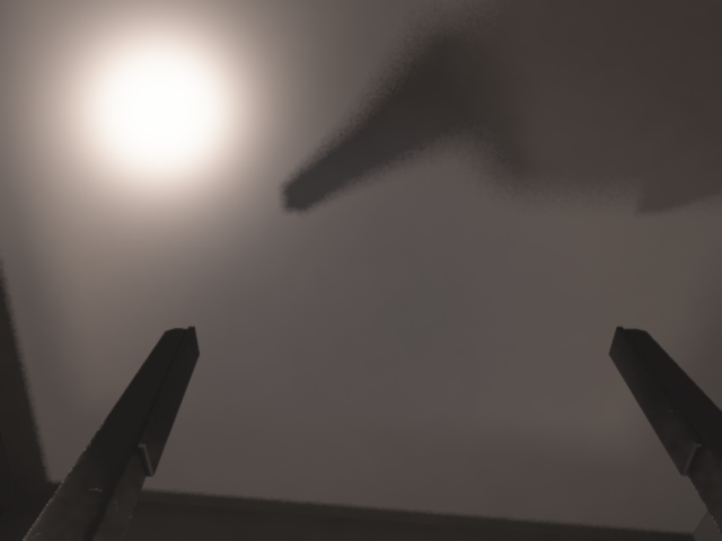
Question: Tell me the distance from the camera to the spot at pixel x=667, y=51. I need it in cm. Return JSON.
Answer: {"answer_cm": 13.4}

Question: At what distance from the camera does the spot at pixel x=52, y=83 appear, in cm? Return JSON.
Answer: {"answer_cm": 13.8}

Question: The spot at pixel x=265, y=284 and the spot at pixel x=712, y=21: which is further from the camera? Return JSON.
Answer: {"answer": "spot at pixel x=265, y=284"}

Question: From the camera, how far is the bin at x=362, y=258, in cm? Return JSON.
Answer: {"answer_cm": 16.2}

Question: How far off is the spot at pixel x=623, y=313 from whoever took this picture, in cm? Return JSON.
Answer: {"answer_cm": 17.2}

